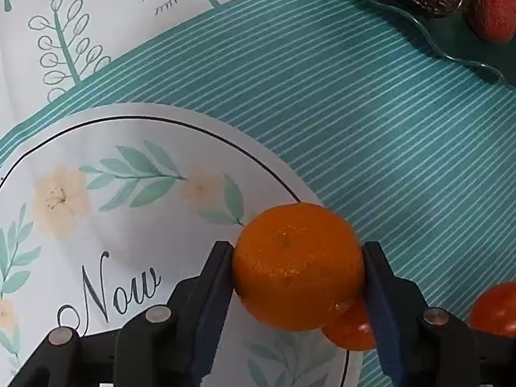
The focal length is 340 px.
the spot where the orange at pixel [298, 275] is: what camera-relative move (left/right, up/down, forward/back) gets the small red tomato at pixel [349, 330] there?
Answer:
Left 0.019 m, up 0.028 m and back 0.016 m.
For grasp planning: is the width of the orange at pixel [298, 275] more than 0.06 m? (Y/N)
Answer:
N.
